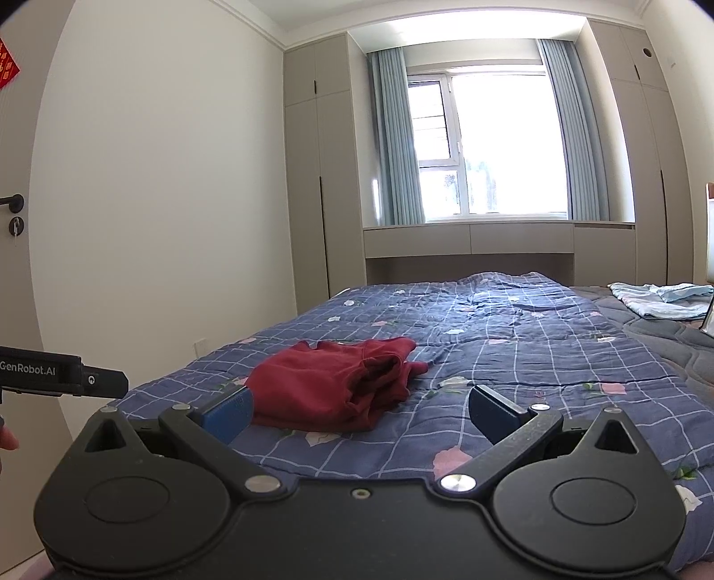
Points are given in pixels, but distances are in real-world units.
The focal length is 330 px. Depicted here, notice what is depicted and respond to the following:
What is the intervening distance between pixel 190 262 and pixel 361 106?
65.38 inches

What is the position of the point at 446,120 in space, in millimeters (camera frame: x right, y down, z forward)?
(705, -1557, 2414)

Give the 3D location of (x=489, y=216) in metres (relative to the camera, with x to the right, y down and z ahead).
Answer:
(0.985, -0.700, 2.386)

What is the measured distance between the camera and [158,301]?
51.16 inches

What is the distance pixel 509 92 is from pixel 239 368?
283.8 cm

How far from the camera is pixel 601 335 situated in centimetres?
57.7

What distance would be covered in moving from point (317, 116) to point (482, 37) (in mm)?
1610

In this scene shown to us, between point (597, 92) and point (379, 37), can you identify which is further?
point (379, 37)

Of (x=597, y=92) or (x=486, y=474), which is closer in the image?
(x=486, y=474)

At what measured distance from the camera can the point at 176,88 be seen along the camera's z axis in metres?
1.234

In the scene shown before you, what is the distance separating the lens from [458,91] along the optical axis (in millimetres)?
2321

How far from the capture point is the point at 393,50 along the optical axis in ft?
7.268

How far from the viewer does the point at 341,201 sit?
2.155m

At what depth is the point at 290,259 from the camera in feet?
7.627

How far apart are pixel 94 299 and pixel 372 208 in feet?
6.158

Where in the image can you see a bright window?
[491, 147]

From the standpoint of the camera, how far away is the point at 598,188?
192.5cm

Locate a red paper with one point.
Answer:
(8, 67)

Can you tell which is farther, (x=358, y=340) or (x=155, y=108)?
(x=155, y=108)
